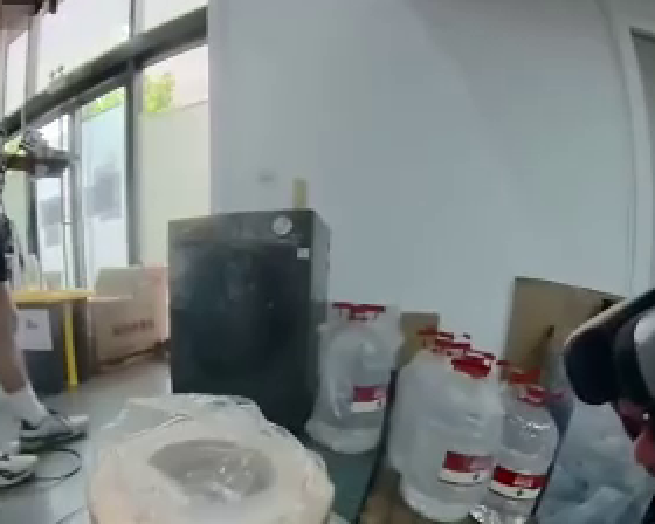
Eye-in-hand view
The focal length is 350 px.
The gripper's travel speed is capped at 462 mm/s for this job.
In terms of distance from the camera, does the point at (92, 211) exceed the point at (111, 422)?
Yes
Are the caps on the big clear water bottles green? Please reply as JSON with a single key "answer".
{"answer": "no"}
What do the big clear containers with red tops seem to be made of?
They seem to be made of clear plastic.
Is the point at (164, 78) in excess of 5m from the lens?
No
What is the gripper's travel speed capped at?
462 mm/s
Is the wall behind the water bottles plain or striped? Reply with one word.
Plain
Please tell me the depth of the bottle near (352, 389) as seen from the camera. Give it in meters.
Maybe 1.22m.
